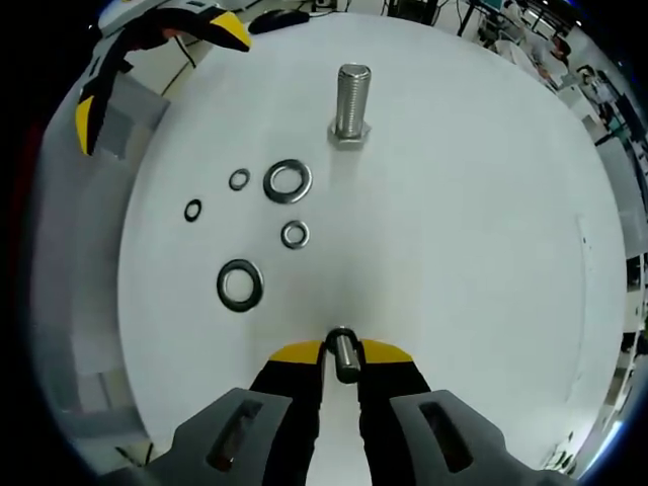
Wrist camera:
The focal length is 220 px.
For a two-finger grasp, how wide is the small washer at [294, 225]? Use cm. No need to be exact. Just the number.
2
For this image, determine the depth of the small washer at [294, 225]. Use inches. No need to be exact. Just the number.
6
